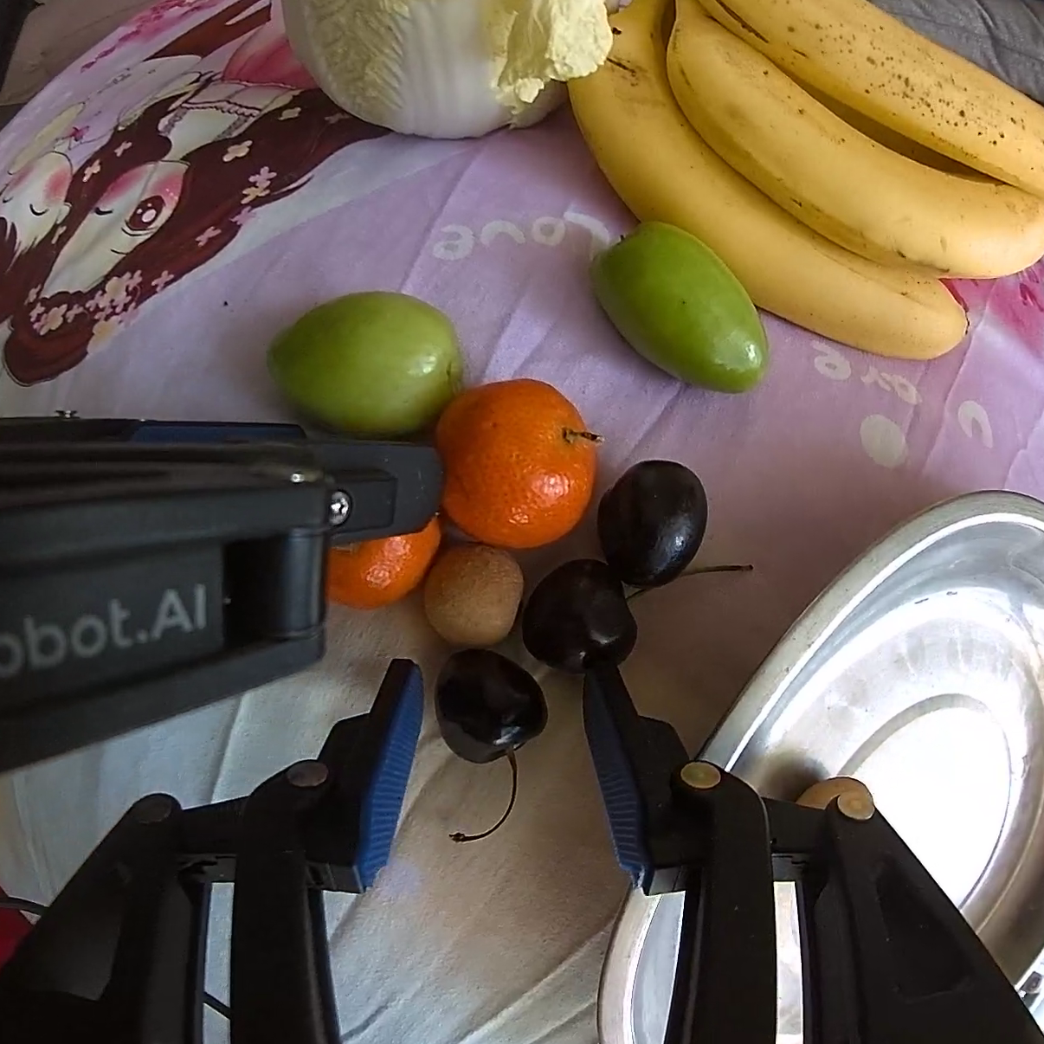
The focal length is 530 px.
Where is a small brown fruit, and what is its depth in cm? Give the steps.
Location: (473, 592)
Endpoints: (456, 646), (486, 545)
Span in the image = sqrt((486 - 456)**2 + (646 - 545)**2) = 105 px
True span ~ 2.5 cm
Distance from the camera = focal length * true span / span in the image = 530 * 2.5 / 105 = 12.6 cm
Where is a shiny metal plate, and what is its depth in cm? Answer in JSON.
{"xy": [920, 703], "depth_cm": 12.5}
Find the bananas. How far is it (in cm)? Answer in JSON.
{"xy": [816, 175], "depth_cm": 10.1}
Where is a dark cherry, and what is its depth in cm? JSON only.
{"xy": [491, 716], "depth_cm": 11.5}
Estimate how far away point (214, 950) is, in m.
0.12
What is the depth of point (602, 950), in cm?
11.8
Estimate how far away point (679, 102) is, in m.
0.11
